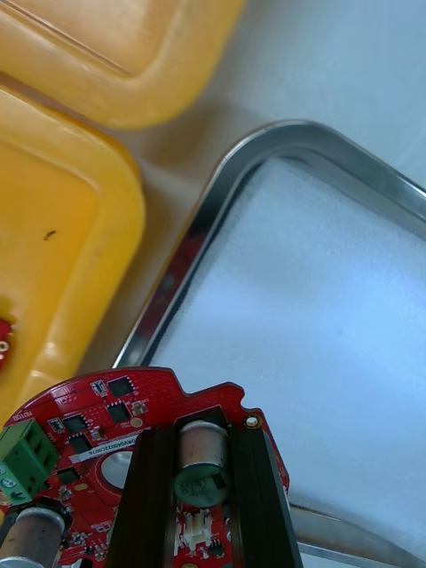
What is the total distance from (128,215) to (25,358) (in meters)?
0.14

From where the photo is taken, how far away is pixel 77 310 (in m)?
0.13

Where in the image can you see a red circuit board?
[106,407]

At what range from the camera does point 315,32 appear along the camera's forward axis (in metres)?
0.16

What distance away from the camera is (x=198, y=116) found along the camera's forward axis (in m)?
0.17

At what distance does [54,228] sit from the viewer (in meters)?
0.18

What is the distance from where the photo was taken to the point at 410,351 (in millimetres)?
233

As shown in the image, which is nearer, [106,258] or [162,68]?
[162,68]

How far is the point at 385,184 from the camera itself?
6.26 inches

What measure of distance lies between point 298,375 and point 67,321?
16.1 cm

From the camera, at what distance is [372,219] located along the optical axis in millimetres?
195

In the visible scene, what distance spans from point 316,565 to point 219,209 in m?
0.38

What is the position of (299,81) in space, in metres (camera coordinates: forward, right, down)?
(0.167, 0.046, -0.094)

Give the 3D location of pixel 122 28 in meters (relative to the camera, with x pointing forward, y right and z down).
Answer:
(0.151, -0.036, -0.108)

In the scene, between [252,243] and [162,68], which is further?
[252,243]

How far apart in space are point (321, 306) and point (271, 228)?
6.2 cm

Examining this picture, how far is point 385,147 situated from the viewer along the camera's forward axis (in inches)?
7.22

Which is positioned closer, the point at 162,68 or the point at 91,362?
the point at 162,68
